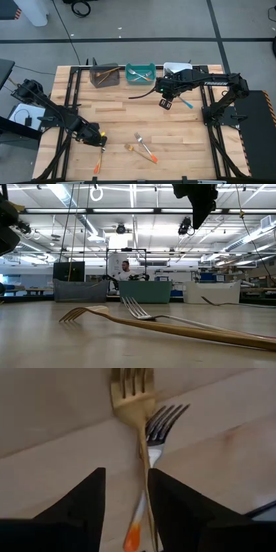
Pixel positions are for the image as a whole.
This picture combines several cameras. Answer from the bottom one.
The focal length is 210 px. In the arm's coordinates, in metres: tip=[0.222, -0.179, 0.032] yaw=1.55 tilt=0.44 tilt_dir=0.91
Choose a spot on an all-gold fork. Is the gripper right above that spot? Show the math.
All-gold fork: at (133, 394)
Spot straight below the gripper: (103, 437)
Error right in the picture ≈ 0.017 m
Error up in the picture ≈ 0.029 m
Picture right, in the arm's axes = (cos(yaw), sin(yaw)) = (cos(1.55), sin(1.55)) = (0.021, 1.000)
Picture up, in the arm's axes = (-sin(yaw), cos(yaw)) = (-1.000, 0.021)
Move = error right * picture right + error up * picture up = 0.017 * (0.021, 1.000) + 0.029 * (-1.000, 0.021) = (-0.029, 0.018) m
Goal = tip + move = (0.222, -0.179) + (-0.029, 0.018) = (0.193, -0.161) m
Distance to move = sqrt((-0.029)^2 + 0.018^2) = 0.034 m
Lined up (within 0.02 m)? 0.034 >= 0.02, so no
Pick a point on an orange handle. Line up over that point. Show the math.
Orange handle: at (132, 537)
Spot straight below the gripper: (103, 437)
Error right in the picture ≈ 0.027 m
Error up in the picture ≈ -0.126 m
Picture right, in the arm's axes = (cos(yaw), sin(yaw)) = (cos(1.55), sin(1.55)) = (0.021, 1.000)
Picture up, in the arm's axes = (-sin(yaw), cos(yaw)) = (-1.000, 0.021)
Move = error right * picture right + error up * picture up = 0.027 * (0.021, 1.000) + (-0.126) * (-1.000, 0.021) = (0.127, 0.024) m
Goal = tip + move = (0.222, -0.179) + (0.127, 0.024) = (0.349, -0.155) m
Distance to move = sqrt(0.127^2 + 0.024^2) = 0.129 m
Already lined up (within 0.02 m)? 0.129 >= 0.02, so no
